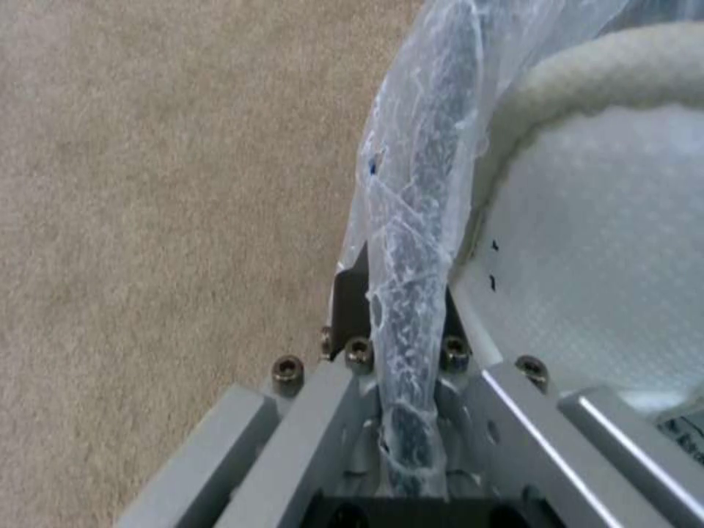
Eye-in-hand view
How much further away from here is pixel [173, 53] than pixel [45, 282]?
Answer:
0.060 m
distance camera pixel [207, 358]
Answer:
0.339 m
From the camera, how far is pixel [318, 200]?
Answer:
0.375 m
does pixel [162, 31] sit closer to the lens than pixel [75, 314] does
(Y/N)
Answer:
N
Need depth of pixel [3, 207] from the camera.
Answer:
0.367 m
